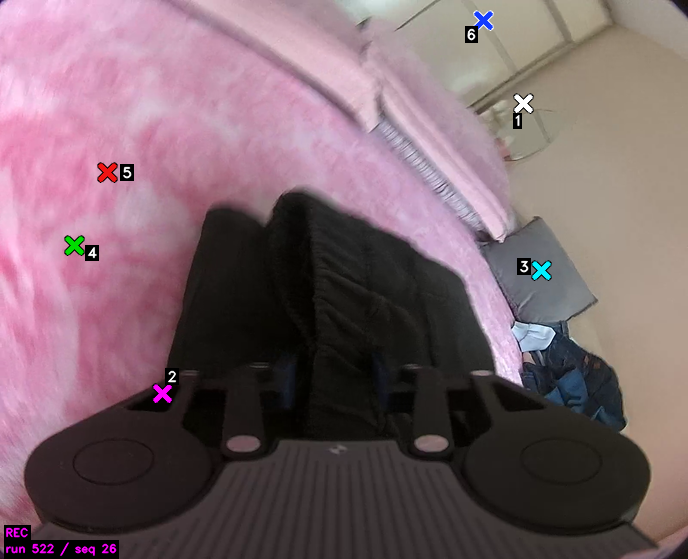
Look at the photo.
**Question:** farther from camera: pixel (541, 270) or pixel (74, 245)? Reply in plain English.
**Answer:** That would be pixel (541, 270).

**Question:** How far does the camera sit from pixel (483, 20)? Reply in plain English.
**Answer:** That's 151.6cm.

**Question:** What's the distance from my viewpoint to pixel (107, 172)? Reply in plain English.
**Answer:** 17.3cm from the camera.

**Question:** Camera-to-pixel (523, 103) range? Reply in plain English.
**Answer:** That's 180.0cm.

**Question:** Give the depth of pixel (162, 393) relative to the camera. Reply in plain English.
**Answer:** The depth is 7.9cm.

